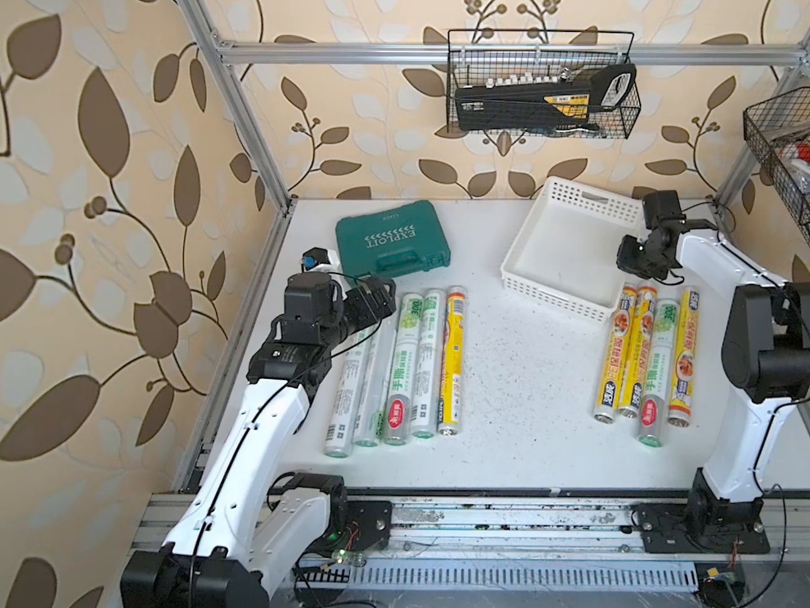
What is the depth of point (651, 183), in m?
1.23
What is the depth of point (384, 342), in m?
0.94
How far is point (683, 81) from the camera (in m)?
0.98
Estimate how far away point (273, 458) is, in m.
0.48
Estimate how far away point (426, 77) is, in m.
0.99
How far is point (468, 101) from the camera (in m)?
0.84
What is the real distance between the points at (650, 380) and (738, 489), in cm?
25.8
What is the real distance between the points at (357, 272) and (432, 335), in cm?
23.2
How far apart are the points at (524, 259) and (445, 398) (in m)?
0.39
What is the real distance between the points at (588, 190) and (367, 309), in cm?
68.5
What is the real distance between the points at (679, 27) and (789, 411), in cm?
71.8
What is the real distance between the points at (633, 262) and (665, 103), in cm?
39.9
